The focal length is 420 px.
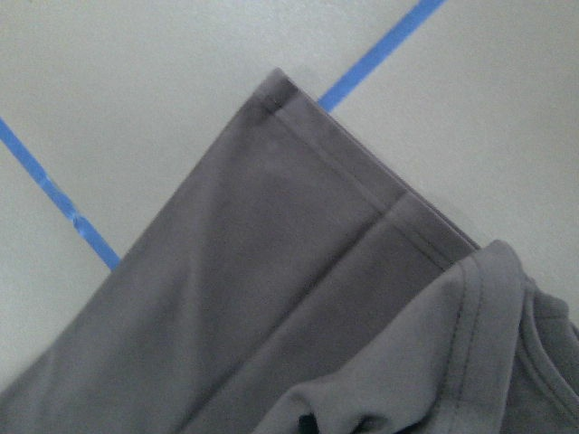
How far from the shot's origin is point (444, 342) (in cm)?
17.1

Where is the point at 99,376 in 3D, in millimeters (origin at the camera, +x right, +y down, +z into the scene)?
(-123, 103, 267)

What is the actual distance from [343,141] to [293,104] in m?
0.036

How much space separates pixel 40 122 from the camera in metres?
0.272

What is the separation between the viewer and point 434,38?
9.11 inches

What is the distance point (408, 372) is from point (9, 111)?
290mm

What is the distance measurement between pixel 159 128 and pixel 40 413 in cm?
20.3

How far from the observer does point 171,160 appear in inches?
10.10

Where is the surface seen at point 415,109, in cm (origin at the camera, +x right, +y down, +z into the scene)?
(7.0, -5.9, 23.4)

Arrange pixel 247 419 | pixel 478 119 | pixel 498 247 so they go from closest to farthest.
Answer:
1. pixel 498 247
2. pixel 478 119
3. pixel 247 419

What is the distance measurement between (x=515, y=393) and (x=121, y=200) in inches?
9.77

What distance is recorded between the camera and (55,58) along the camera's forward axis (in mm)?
269

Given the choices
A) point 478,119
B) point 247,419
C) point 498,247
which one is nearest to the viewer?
point 498,247

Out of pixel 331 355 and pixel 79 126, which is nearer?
pixel 331 355

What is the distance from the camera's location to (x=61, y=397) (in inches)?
10.70

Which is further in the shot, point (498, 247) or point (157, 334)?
point (157, 334)

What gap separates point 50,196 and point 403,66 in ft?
0.769

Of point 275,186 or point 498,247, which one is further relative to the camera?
point 275,186

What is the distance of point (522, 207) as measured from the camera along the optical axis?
22.6 cm

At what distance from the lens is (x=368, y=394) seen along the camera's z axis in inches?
6.11

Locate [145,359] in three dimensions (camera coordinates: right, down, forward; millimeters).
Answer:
(-91, 90, 262)

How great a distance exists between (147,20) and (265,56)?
0.260 ft

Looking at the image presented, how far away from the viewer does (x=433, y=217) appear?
231mm
